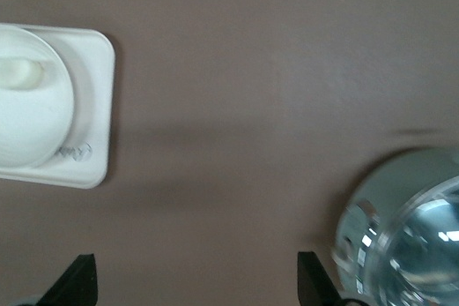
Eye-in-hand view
The distance from the gripper fingertips to the bun is what?
[A] 0.24 meters
[B] 0.14 meters
[C] 0.08 meters
[D] 0.43 meters
Answer:
D
